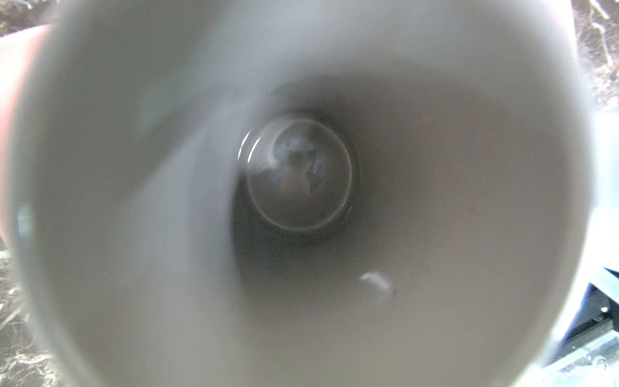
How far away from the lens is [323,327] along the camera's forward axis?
0.243 ft

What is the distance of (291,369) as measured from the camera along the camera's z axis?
2.39 inches

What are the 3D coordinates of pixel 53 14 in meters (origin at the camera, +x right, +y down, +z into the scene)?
(-0.031, -0.021, 0.027)

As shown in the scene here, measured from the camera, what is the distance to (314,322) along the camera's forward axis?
0.232 ft

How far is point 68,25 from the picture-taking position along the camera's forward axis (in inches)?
1.07

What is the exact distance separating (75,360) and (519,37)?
0.075 m

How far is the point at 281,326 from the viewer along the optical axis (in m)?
0.057

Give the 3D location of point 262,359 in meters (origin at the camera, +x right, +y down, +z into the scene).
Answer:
(-0.010, 0.036, 0.051)

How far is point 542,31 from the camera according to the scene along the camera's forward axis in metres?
0.032

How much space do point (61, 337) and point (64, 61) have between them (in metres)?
0.033

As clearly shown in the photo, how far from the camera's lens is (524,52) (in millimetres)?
34

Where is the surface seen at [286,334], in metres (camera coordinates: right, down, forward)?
(-0.007, 0.045, 0.074)

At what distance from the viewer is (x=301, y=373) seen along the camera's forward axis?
5.9 centimetres

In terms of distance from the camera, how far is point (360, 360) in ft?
0.158

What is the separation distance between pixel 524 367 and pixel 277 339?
0.152ft
